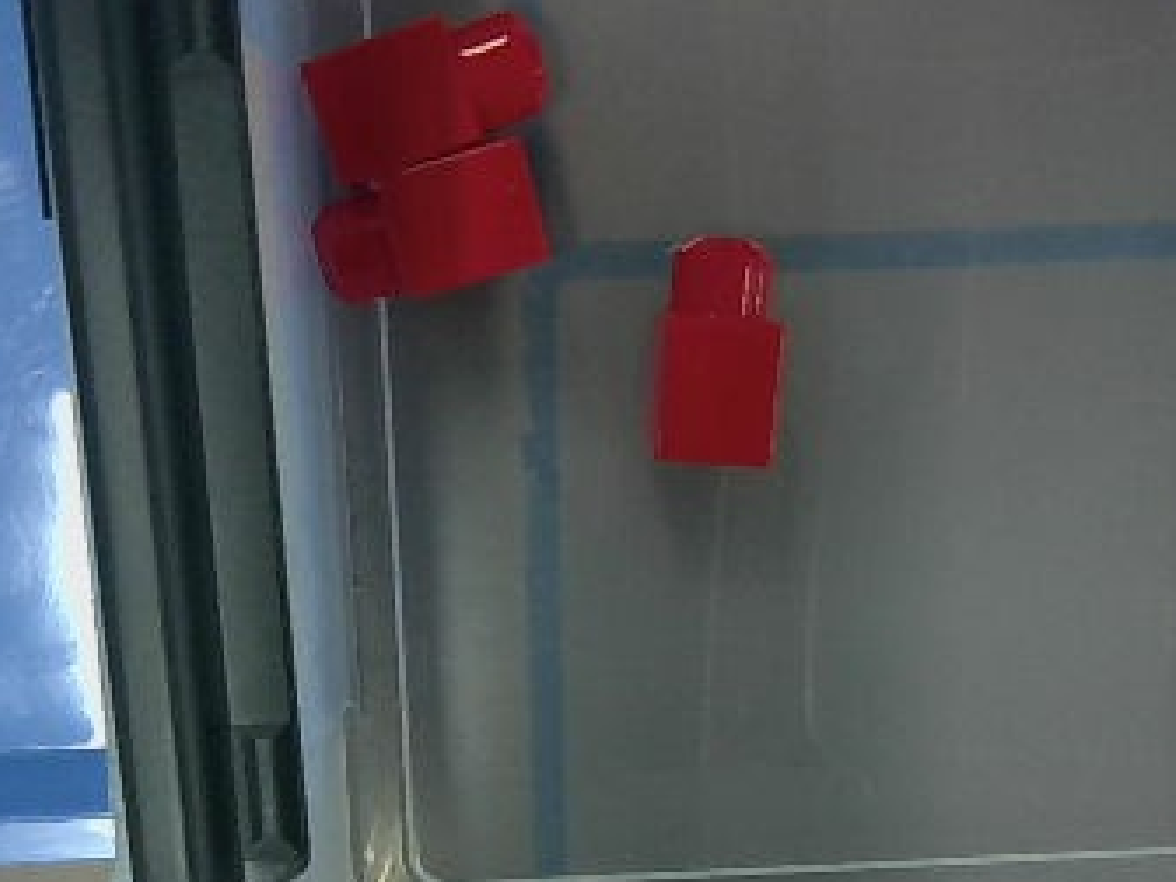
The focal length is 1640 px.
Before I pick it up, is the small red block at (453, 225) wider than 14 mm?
yes

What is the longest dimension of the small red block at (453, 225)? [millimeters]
58 mm

